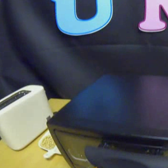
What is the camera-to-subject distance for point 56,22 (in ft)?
2.56

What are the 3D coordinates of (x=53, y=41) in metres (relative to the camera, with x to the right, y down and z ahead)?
(-0.180, -0.262, 0.813)

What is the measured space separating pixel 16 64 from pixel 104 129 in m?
0.91

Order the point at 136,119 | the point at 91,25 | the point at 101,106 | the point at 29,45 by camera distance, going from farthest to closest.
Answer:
the point at 29,45 → the point at 91,25 → the point at 101,106 → the point at 136,119

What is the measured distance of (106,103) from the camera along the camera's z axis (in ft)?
0.82

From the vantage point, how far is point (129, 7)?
62.4 cm

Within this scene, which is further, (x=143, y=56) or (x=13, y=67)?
(x=13, y=67)

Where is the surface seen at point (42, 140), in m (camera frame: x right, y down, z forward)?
(-0.148, 0.199, 0.475)

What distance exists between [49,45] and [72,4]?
27.6 cm

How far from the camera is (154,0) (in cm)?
56.6

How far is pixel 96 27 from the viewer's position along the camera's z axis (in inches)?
28.17

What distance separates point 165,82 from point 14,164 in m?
0.49

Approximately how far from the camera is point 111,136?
17.6cm

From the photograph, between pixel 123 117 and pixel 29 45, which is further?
pixel 29 45

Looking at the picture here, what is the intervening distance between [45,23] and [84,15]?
8.90 inches

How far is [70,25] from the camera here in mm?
759

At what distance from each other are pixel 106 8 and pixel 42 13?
0.36 meters

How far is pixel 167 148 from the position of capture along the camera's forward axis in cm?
14.4

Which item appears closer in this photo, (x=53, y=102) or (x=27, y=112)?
(x=27, y=112)

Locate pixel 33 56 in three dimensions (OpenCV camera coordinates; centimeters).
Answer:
(-30.2, -18.3, 87.1)

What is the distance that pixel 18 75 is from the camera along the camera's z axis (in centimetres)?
94.9

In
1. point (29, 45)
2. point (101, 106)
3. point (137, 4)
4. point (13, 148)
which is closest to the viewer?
point (101, 106)

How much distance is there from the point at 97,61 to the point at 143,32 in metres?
0.27
